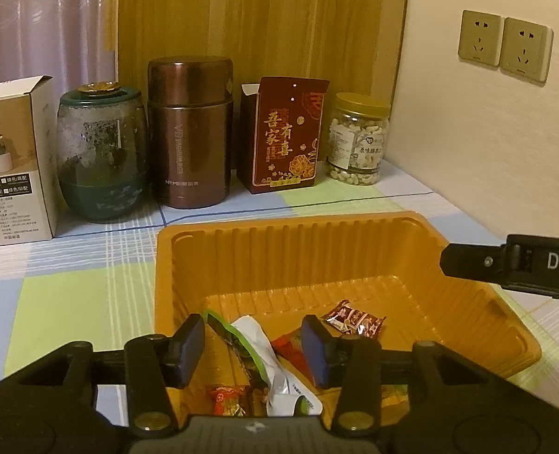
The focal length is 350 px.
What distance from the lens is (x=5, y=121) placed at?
10.39 inches

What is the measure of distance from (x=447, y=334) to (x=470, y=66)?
0.427 metres

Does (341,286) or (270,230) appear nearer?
(270,230)

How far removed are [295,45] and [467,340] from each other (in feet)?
1.550

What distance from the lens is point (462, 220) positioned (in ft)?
1.646

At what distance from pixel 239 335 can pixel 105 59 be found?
1166 millimetres

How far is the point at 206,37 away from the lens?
435 mm

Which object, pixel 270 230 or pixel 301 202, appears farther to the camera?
pixel 301 202

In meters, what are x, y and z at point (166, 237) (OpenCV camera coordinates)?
(-0.094, 0.008, 0.280)

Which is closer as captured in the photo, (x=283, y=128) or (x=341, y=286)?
(x=341, y=286)

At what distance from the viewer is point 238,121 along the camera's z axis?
47.9cm

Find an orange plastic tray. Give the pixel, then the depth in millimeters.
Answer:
(310, 240), 325 millimeters

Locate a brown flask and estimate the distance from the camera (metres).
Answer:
[191, 128], 0.403 metres

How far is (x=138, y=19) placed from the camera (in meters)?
0.379

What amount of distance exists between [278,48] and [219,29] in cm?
10.0

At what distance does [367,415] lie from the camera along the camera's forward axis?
2.44 inches

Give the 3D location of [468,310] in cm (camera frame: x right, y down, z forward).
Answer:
(16.9, 7.2, 27.1)

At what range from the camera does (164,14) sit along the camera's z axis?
1.283 ft

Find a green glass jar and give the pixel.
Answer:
(103, 157)

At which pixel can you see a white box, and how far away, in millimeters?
(0, 166), 283 millimeters

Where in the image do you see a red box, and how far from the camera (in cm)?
[287,128], 46.4 cm

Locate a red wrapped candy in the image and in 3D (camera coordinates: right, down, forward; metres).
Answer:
(354, 320), at (0.064, 0.079, 0.284)

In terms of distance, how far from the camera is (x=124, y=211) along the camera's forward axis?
403 millimetres
